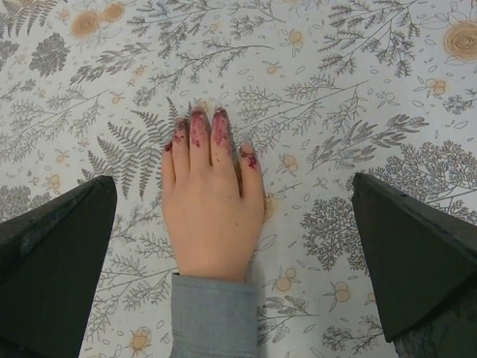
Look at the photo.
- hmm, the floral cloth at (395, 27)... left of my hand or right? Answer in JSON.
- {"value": "right"}
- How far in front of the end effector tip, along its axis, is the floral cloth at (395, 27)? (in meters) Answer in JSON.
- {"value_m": 0.250}
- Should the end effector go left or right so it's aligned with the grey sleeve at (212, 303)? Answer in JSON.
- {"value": "left"}
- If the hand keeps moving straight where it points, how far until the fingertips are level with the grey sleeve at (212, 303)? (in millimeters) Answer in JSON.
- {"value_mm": 18}
